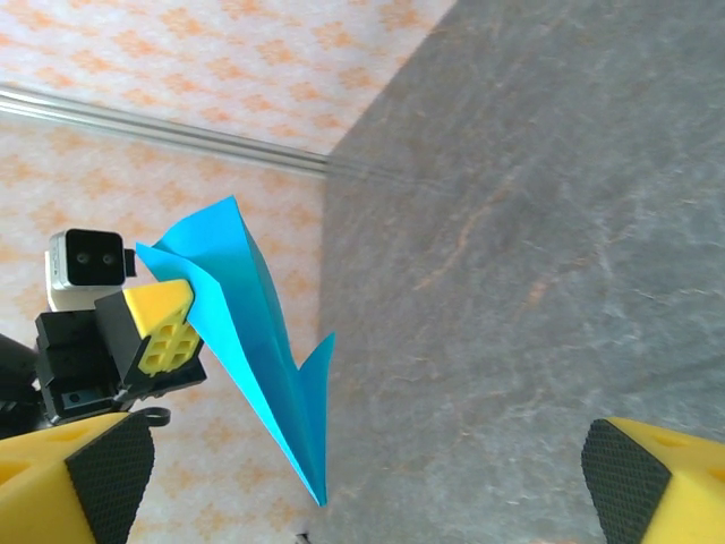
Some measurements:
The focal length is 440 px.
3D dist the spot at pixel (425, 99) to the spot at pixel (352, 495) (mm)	529
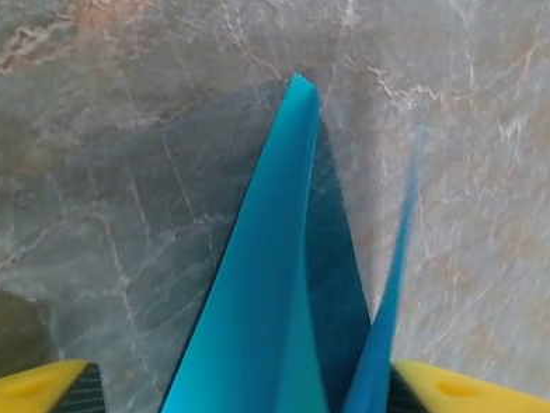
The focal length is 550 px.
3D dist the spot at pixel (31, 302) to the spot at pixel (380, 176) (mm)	107
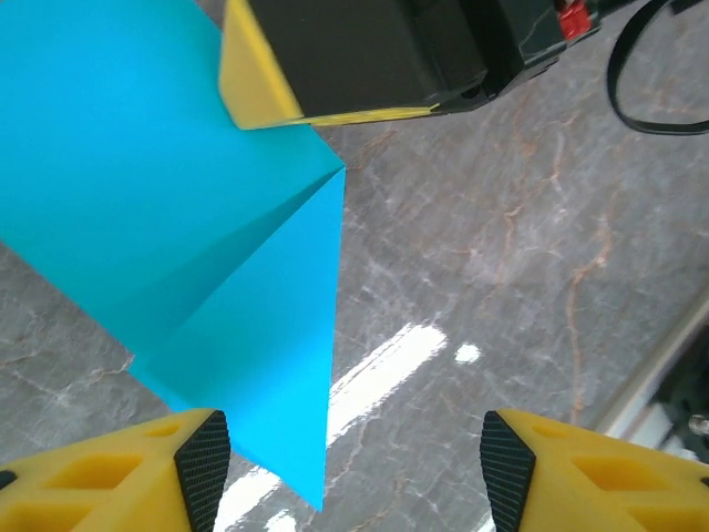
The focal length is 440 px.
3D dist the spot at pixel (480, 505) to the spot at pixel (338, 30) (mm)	249
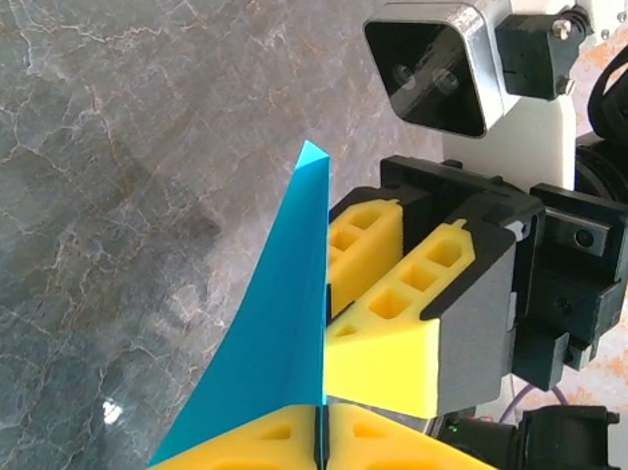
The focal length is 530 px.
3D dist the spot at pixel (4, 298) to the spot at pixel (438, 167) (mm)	151
